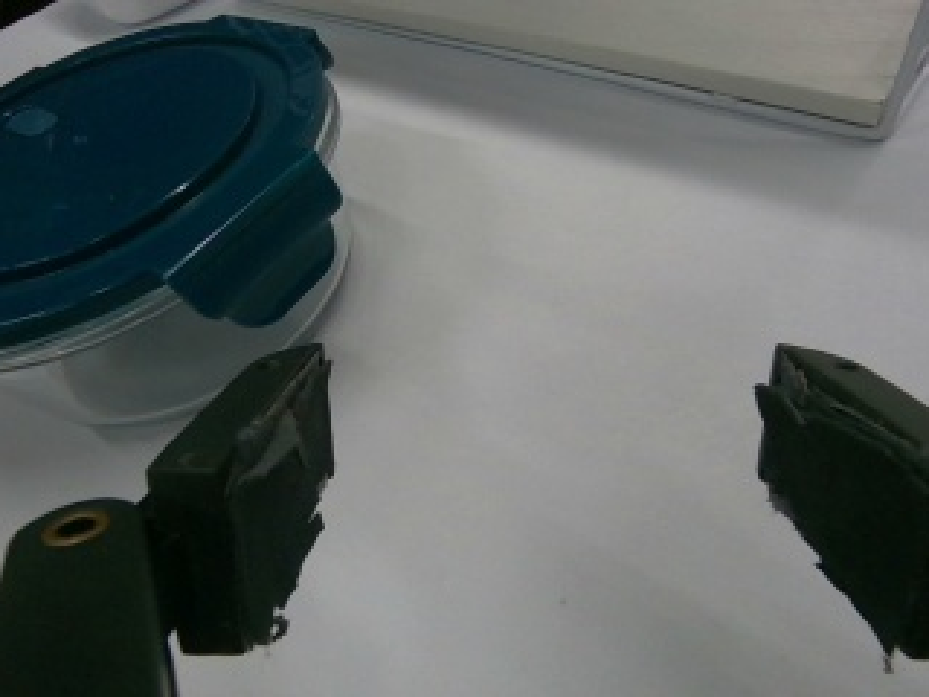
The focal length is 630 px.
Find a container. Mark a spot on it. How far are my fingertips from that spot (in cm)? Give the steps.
Where the fingertips would meet: pixel (542, 384), depth ~ 11.2 cm
Container: pixel (114, 239), depth ~ 15.3 cm
Ahead = object depth - fingertip depth = 15.3 - 11.2 = 4.1 cm
Right of the fingertips ~ -10.1 cm
Down from the fingertips ~ -3.3 cm
Straight-line distance = sqrt(ahead**2 + right**2 + down**2) = sqrt(4.1**2 + (-10.1)**2 + (-3.3)**2) = 11.4 cm
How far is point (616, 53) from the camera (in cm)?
26.5
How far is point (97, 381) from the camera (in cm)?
21.0
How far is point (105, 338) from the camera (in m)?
0.149
